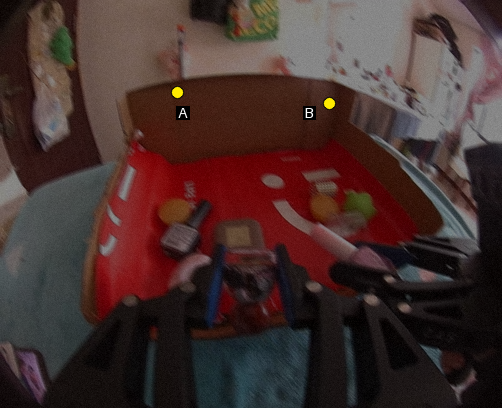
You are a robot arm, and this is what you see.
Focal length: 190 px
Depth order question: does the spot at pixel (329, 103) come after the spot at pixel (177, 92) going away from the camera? yes
